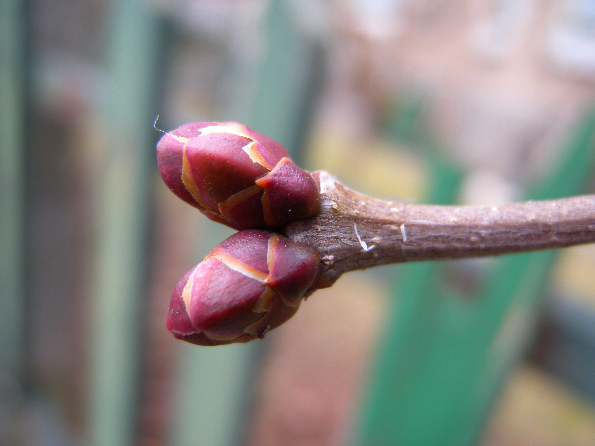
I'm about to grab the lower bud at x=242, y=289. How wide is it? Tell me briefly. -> Somewhere near 6 millimeters.
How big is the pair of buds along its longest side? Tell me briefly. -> Around 14 millimeters long.
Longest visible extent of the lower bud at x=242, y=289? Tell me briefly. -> About 11 millimeters, I think.
